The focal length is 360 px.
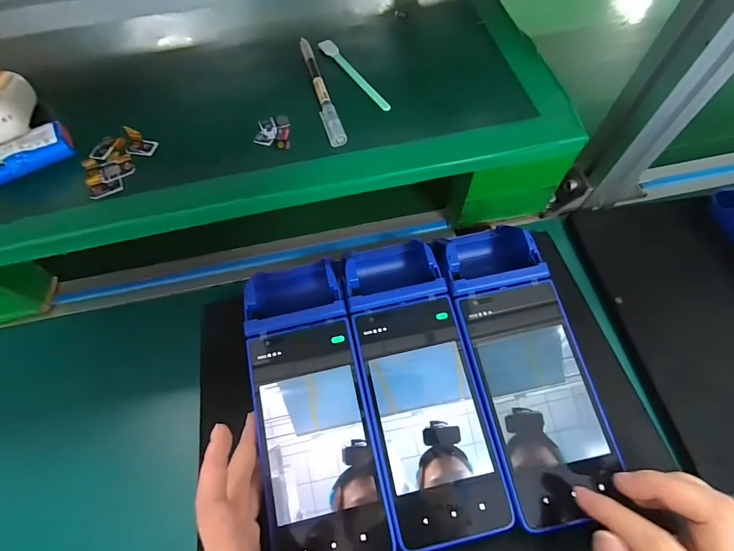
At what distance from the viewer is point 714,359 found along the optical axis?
29.0 cm

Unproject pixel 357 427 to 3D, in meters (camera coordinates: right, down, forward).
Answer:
(-0.007, 0.109, 0.254)

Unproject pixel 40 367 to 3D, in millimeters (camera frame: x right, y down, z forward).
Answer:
(-333, 94, 362)

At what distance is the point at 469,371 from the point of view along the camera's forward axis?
26.4cm

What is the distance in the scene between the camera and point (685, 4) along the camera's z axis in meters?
0.227

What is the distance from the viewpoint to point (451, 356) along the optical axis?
0.267 meters

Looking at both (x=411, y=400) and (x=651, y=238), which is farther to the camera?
(x=651, y=238)

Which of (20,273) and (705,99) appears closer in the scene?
(705,99)

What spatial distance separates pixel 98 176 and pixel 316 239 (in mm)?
189

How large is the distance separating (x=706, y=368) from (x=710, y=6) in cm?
25.8

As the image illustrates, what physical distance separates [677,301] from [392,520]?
0.303m

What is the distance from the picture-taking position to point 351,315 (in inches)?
10.89

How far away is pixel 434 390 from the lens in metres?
0.262

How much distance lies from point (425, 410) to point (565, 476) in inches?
4.70

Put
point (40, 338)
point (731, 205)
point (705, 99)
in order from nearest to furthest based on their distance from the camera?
point (705, 99)
point (731, 205)
point (40, 338)

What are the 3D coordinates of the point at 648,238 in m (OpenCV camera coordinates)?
(0.270, -0.036, 0.340)

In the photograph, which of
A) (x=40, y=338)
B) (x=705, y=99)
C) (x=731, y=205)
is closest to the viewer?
(x=705, y=99)

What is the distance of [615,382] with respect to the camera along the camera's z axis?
0.295 meters

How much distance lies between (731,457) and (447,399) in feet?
0.690

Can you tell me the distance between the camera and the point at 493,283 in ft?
0.935

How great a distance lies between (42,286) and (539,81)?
50.3 cm

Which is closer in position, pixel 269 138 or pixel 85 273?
pixel 269 138

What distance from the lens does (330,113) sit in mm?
302
